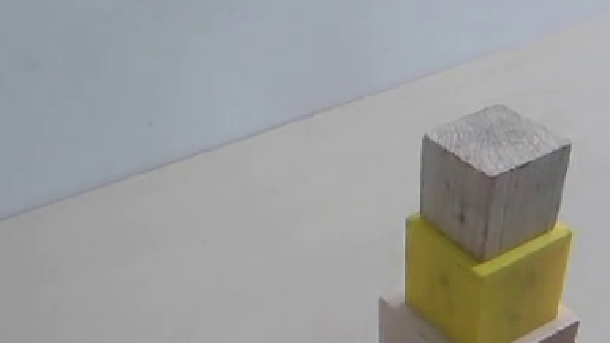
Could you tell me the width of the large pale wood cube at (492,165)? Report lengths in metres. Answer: 0.062
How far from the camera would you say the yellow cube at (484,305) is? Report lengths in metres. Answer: 0.353
